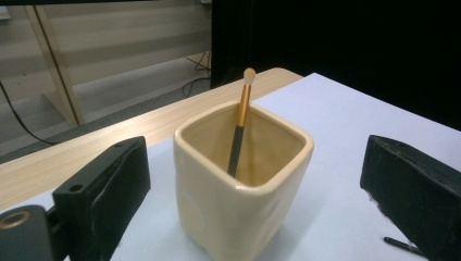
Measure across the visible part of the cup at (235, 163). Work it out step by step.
True size ≈ 12.6 cm
Edge pixels: (196, 242), (263, 108)
Size in the image = √((263 − 196)² + (242 − 108)²) = 150 px
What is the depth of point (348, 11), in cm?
87.3
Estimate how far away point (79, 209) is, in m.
0.057
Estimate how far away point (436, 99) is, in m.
0.744
